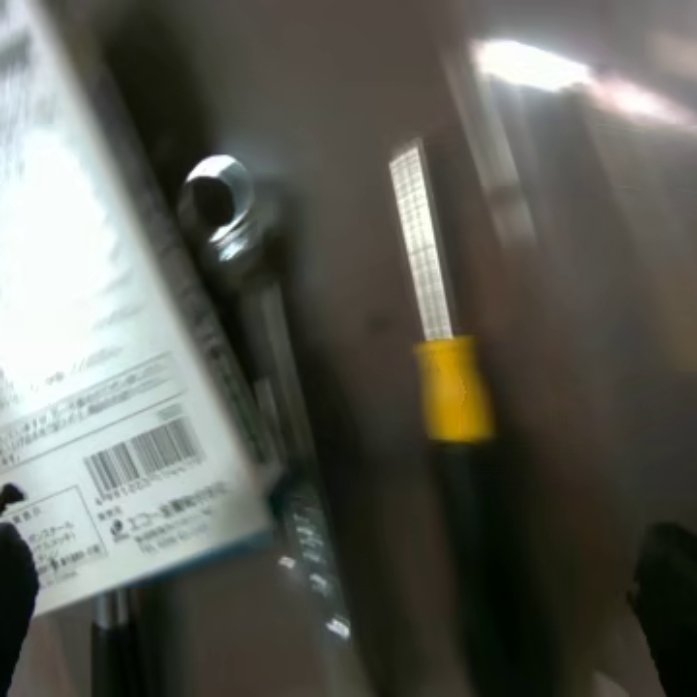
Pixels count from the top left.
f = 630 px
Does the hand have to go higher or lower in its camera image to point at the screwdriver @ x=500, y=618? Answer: down
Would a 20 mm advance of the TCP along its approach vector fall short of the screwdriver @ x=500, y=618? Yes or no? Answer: Yes.
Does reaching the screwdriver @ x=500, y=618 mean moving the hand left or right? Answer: right
